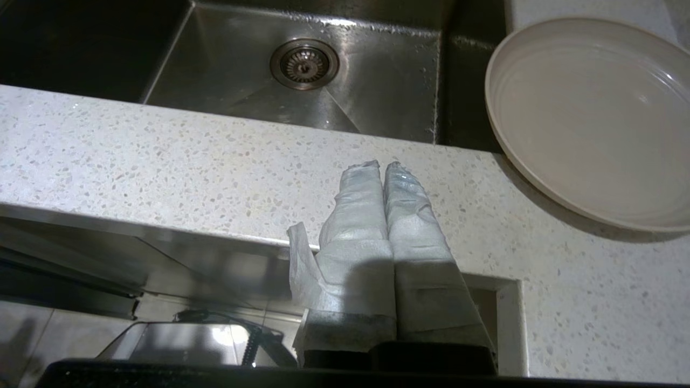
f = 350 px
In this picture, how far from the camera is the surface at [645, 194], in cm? 24.6
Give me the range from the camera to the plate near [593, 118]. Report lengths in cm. 27.9
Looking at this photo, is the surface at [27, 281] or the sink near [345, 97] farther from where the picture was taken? surface at [27, 281]
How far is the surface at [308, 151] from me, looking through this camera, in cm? 26.8
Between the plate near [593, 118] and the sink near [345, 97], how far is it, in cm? 37.2
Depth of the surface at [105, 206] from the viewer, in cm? 24.7
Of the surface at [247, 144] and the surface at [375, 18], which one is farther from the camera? surface at [375, 18]
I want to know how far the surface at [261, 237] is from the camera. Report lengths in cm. 23.9
